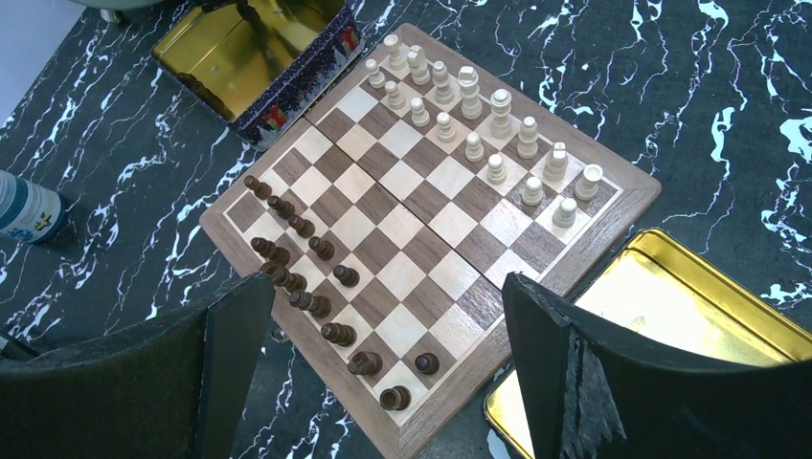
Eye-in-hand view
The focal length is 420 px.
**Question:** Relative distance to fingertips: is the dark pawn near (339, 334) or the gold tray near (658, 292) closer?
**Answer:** That would be the dark pawn.

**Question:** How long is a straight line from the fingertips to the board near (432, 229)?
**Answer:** The gap is 19.0 cm.

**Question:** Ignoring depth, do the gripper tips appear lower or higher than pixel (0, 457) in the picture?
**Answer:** The gripper tips are higher in the picture.

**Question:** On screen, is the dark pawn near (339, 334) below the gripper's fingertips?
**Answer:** Yes.

